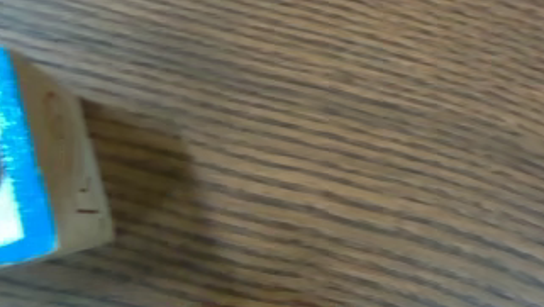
Depth estimate for pixel (341, 58), please.
Answer:
10.6 cm
Find the real distance, not the image one, between pixel (490, 73) and pixel (341, 58).
Answer:
2.9 cm
At what distance from the camera does pixel (343, 228) appear?
Answer:
10.2 cm
